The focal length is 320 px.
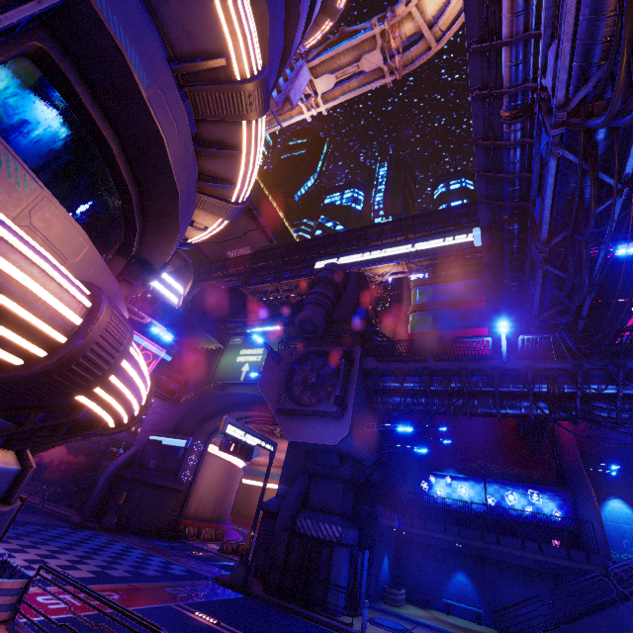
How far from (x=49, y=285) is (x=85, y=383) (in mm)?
864

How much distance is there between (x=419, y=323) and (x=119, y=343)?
44056 mm

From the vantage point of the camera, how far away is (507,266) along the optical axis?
18.1 m

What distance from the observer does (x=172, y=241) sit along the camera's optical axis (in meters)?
5.51

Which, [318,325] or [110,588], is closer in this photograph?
[110,588]

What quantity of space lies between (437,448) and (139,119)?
37427mm

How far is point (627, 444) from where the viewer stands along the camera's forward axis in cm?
1416

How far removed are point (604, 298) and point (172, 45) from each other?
26305 mm

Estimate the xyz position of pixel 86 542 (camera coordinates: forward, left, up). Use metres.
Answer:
(18.95, 13.77, -13.53)

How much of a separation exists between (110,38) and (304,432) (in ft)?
59.7

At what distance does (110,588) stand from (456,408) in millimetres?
18045

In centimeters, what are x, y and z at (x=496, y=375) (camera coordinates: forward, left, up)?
(1662, -943, -309)

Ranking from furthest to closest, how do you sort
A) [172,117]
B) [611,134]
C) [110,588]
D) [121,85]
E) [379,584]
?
[379,584] → [110,588] → [611,134] → [172,117] → [121,85]

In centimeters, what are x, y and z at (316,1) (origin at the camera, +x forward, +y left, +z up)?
(1053, 2, 1048)

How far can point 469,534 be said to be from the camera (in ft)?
76.5

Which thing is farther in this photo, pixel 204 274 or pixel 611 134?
pixel 204 274

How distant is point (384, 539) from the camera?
22172mm

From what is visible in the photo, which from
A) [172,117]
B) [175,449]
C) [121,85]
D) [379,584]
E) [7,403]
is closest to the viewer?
[7,403]

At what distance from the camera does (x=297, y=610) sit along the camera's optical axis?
1458 centimetres

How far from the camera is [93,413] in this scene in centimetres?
340

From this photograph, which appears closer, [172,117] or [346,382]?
[172,117]

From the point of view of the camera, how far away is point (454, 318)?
4194cm

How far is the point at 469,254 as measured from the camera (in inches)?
1773
